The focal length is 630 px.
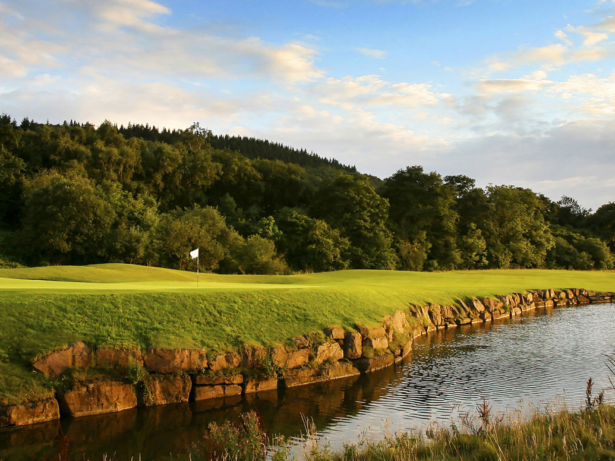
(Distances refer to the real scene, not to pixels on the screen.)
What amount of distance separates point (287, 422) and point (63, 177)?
3879 centimetres

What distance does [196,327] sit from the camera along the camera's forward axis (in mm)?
14546

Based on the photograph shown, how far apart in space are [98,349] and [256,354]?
11.6 feet

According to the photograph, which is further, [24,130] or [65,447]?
[24,130]

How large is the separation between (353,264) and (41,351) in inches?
1715

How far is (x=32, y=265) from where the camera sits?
141ft

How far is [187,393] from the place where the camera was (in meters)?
13.0

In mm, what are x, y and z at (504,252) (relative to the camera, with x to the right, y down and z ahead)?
(20534, 2277, 67015)

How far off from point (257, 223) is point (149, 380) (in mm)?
41262

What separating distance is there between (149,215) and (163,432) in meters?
34.0

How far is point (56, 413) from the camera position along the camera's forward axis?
11.4 m

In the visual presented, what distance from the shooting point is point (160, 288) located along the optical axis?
18504mm

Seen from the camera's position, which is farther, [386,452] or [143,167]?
[143,167]

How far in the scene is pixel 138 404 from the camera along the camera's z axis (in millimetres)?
12412

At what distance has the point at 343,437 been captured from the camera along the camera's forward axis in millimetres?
10859

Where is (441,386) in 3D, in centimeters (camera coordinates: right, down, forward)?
(308, 360, 1471)

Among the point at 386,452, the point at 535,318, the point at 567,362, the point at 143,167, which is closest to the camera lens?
the point at 386,452

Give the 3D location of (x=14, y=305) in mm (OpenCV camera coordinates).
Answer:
(-6600, 1693, 13978)

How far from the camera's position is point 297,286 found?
895 inches

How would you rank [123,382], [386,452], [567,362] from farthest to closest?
[567,362] > [123,382] > [386,452]

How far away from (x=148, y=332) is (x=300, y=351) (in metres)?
3.71

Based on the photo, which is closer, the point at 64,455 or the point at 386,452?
the point at 386,452

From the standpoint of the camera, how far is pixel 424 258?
60.0 meters
